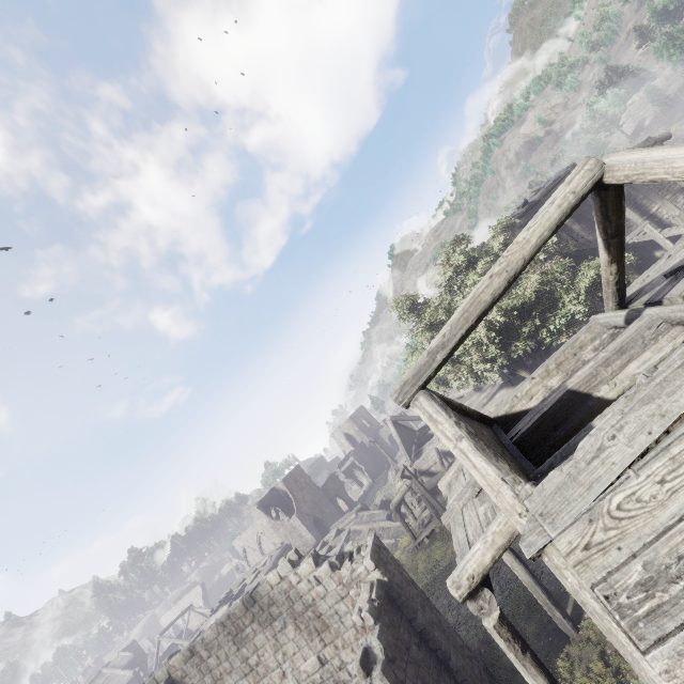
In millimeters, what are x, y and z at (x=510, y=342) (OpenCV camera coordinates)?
(8344, 26, 16953)

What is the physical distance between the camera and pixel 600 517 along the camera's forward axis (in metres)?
3.14

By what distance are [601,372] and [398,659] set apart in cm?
900

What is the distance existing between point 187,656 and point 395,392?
14.2 m

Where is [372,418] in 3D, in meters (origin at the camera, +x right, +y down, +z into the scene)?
(5.81, 14.58, 65.25)

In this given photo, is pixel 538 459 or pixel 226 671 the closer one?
pixel 538 459

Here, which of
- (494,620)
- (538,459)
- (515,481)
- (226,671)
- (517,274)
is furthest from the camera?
(226,671)

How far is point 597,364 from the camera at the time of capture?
7363 mm

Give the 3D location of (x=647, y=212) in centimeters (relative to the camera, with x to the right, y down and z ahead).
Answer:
(1967, -837, 2205)

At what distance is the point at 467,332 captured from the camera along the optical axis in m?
6.07

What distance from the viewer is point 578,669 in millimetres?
9227

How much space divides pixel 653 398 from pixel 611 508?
112 cm

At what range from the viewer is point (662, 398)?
10.6ft

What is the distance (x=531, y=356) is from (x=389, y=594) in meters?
13.4

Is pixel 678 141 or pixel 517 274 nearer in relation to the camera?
pixel 517 274

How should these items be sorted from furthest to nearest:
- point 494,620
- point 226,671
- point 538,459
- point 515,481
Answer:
point 226,671
point 538,459
point 494,620
point 515,481

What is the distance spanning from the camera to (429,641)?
10.4m

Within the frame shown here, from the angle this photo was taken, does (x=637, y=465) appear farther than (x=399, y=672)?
No

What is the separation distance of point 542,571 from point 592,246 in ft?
60.7

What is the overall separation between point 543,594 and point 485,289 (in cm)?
1008

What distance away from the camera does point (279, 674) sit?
39.2 ft

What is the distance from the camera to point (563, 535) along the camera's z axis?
3.27 metres

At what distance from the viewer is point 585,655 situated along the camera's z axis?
9375 mm
